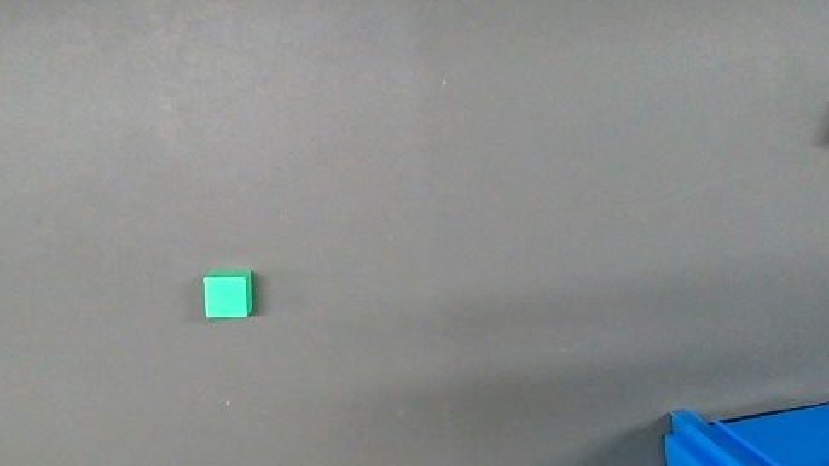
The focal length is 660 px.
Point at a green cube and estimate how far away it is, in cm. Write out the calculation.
Location: (227, 289)
Endpoints: (228, 270), (228, 318)
Size in the image = 318 - 270 = 48 px
Real size ~ 4.1 cm
Distance = focal length * real size / size in the image = 660 * 4.1 / 48 = 56.4 cm
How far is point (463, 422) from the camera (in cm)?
61.2
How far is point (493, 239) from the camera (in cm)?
57.5
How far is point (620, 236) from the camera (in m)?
0.571
